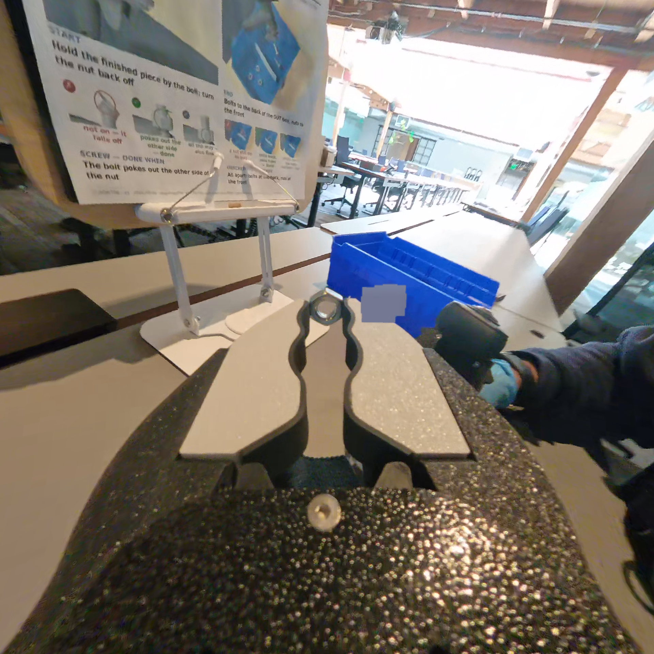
Prompt: Tell me how far it is between the silver hex nut at (324, 312) and the white stand at (212, 318). Measure in feet.
Response: About 1.0ft

Prompt: What depth does the camera see the point at (403, 30) at in feet?
Response: About 16.1ft

Prompt: Depth reading at the instruction sheet at (177, 98) in feet?
Response: About 0.8ft

